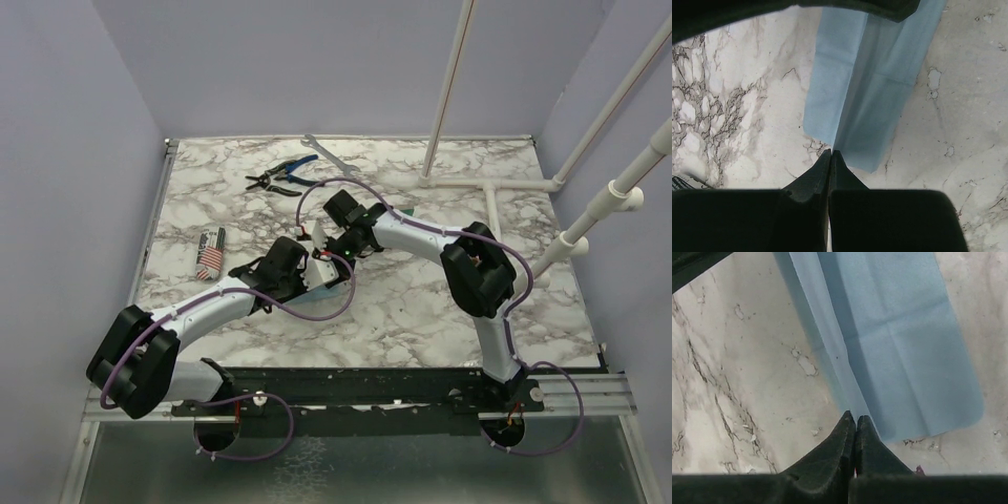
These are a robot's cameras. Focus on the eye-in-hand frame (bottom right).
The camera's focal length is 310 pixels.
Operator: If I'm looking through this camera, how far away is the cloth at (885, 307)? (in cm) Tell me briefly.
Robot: The distance between the lens and the cloth at (885, 307) is 15cm.
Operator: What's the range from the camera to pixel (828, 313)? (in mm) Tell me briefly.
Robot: Measured from the camera, pixel (828, 313) is 163mm away.
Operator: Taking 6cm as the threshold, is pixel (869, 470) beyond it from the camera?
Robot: yes
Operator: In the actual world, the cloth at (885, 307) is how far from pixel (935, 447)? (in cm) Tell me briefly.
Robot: A string stretched from the cloth at (885, 307) to pixel (935, 447) would measure 8cm.
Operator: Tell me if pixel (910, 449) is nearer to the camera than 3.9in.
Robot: no
